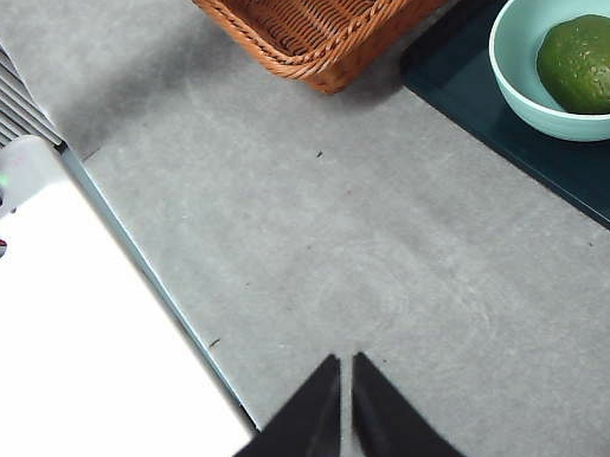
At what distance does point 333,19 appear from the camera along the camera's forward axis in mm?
456

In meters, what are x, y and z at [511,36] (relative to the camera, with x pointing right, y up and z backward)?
(0.135, 0.127, -0.347)

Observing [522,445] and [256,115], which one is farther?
[256,115]

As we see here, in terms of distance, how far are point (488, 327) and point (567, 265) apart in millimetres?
61

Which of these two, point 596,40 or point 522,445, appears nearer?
point 522,445

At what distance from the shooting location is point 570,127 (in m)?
0.302

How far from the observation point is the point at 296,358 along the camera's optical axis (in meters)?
0.343

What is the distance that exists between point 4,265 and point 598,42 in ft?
1.544

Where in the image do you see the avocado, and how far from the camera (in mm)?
(595, 64), 307 mm

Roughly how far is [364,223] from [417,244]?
41 millimetres

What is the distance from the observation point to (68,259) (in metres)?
0.443

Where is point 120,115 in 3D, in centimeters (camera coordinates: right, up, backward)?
(-16.6, 10.2, -50.1)

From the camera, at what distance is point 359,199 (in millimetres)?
379

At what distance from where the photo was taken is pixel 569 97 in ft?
1.057

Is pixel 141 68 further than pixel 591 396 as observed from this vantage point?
Yes

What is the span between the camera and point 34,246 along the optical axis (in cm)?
46.1

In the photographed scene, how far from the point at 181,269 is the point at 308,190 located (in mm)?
111

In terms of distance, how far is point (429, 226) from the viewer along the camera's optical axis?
0.352 metres
